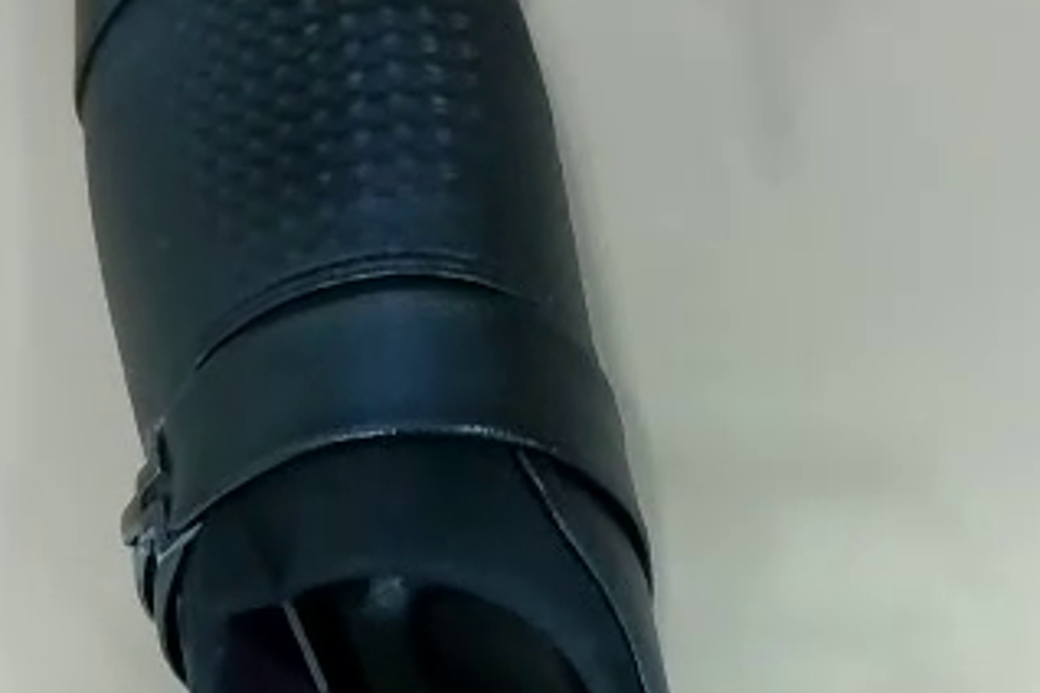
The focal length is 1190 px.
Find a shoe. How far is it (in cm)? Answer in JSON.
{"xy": [381, 452], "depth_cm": 14.4}
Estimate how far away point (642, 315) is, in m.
0.234
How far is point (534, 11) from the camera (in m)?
0.220
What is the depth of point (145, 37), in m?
0.182
